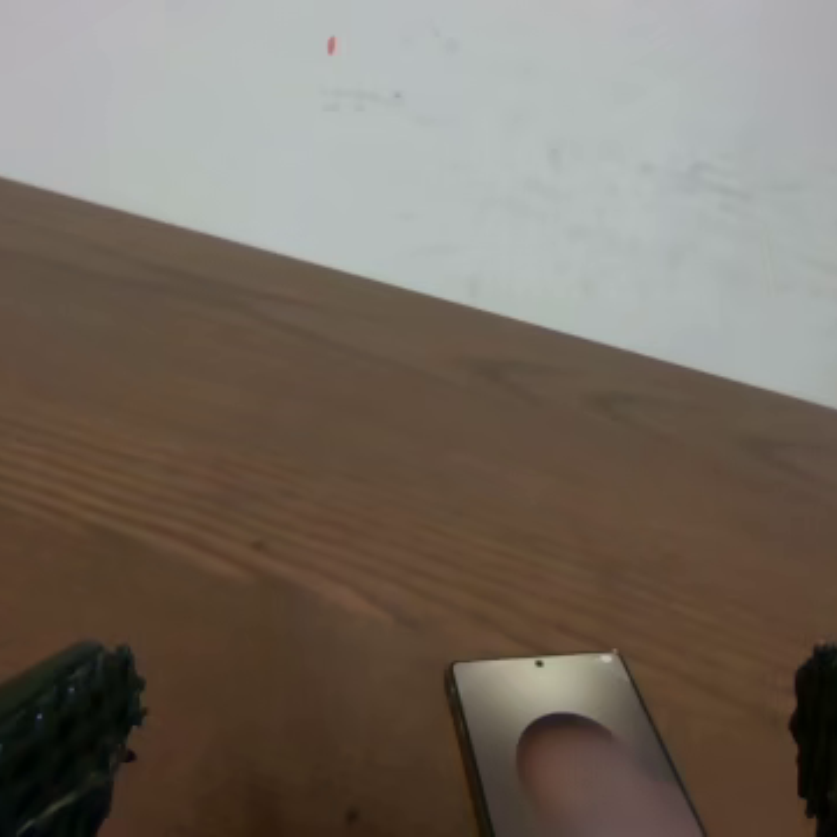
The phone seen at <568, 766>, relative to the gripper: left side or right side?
right
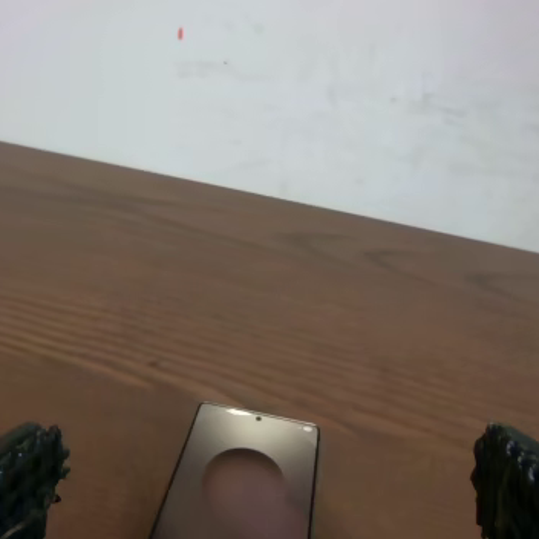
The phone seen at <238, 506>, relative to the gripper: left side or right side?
left
